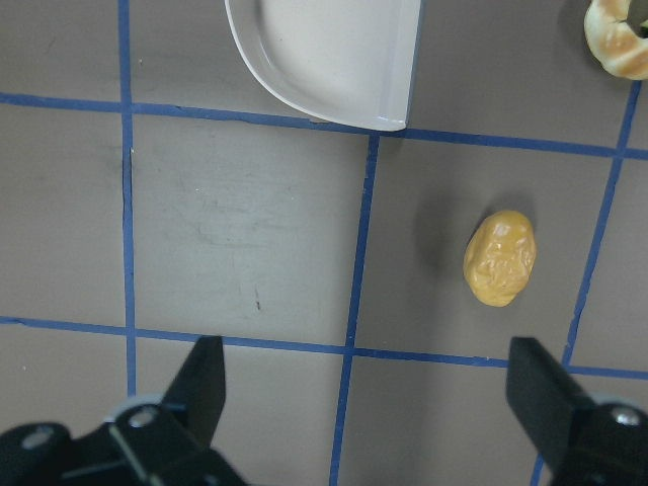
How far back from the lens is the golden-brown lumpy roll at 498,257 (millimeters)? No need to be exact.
441

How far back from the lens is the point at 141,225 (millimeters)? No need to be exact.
472

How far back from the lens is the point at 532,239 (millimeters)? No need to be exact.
448

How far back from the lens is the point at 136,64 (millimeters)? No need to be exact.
443

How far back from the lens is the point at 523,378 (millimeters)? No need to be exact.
134

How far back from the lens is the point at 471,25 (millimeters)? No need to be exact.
439

